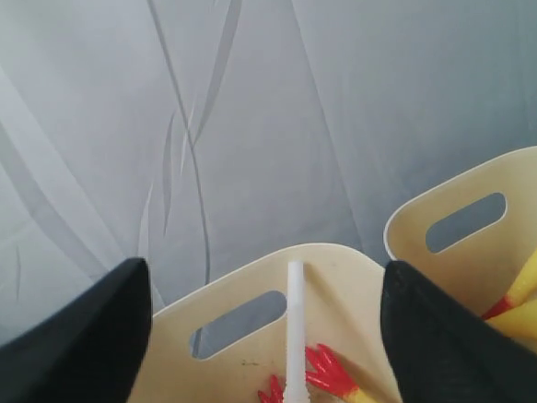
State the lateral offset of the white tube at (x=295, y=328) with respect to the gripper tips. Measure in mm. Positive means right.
20
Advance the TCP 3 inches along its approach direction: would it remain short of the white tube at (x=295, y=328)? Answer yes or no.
yes
